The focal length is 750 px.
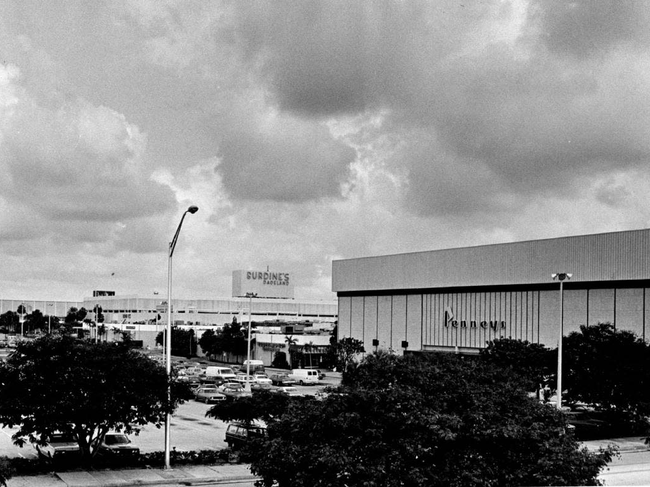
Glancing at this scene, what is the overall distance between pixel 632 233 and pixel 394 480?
61599 millimetres

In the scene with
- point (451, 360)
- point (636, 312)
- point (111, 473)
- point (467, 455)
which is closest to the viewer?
point (467, 455)

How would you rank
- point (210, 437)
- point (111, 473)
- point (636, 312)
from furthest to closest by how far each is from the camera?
point (636, 312), point (210, 437), point (111, 473)

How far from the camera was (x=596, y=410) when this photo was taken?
49.5 meters

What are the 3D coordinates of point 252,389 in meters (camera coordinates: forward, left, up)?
(38.28, 3.67, -7.42)

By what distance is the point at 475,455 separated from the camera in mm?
18864

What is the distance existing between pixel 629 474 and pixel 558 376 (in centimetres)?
1090

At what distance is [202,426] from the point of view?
1851 inches

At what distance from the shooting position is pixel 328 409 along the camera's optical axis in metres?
20.0

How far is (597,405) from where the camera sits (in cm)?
5055

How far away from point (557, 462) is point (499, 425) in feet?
5.31

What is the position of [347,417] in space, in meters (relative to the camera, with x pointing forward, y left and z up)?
(19.28, -0.57, -4.45)

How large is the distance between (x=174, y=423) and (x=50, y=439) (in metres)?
16.8

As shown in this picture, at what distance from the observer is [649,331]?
69287 millimetres

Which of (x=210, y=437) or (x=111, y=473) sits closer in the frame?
(x=111, y=473)

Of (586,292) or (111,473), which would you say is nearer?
(111,473)

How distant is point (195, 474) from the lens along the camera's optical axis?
3001 cm

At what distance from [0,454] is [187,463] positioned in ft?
31.9

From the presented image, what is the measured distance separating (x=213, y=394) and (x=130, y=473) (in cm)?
3244

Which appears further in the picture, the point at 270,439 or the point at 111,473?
the point at 111,473

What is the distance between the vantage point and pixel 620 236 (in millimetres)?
73599

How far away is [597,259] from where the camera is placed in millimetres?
75284

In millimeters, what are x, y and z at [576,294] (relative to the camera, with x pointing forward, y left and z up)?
(77220, -25730, -5218)
